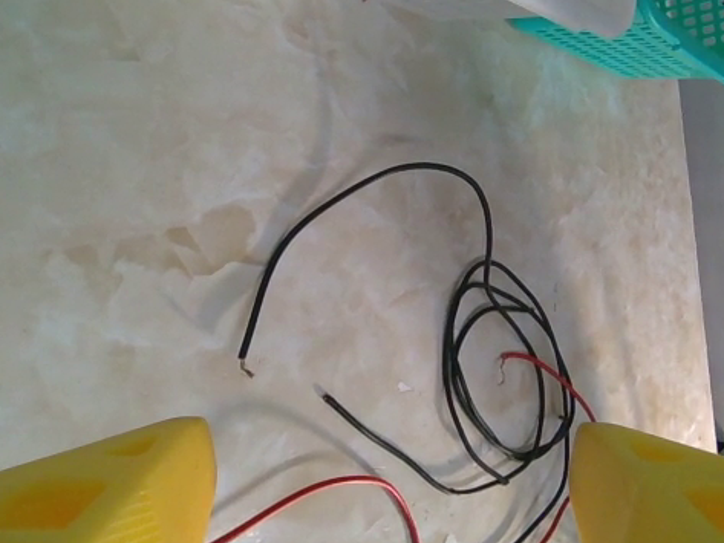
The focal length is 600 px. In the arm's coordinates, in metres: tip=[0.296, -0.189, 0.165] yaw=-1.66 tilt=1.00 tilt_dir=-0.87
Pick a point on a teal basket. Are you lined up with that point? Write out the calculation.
Teal basket: at (675, 35)
Spot straight below the gripper: (50, 391)
Offset right in the picture ≈ 0.276 m
Offset up in the picture ≈ 0.192 m
Picture right, in the arm's axes = (cos(yaw), sin(yaw)) = (cos(-1.66), sin(-1.66)) = (-0.089, -0.996)
Picture up, in the arm's axes = (-sin(yaw), cos(yaw)) = (0.996, -0.089)
Move = offset right × picture right + offset up × picture up = 0.276 × (-0.089, -0.996) + 0.192 × (0.996, -0.089) = (0.167, -0.292) m
Target = tip + move = (0.296, -0.189) + (0.167, -0.292) = (0.463, -0.481) m
Length of the move = √(0.167² + (-0.292)²) = 0.336 m
Lined up (within 0.02 m)? 0.336 ≥ 0.02, so no
